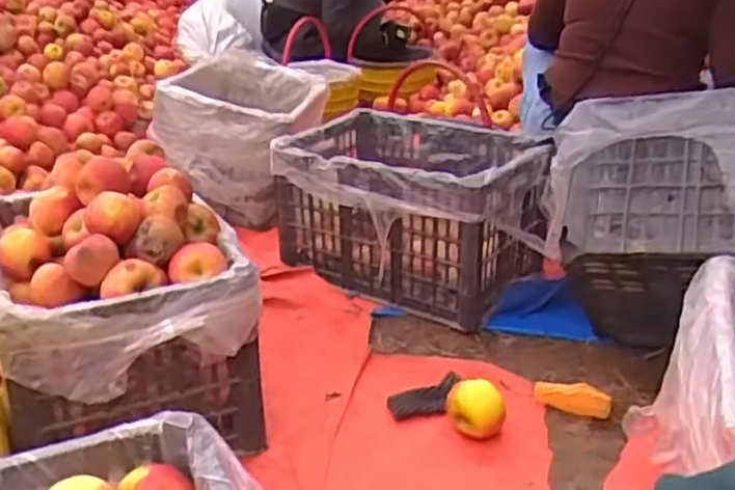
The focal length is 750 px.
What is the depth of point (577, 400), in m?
1.167
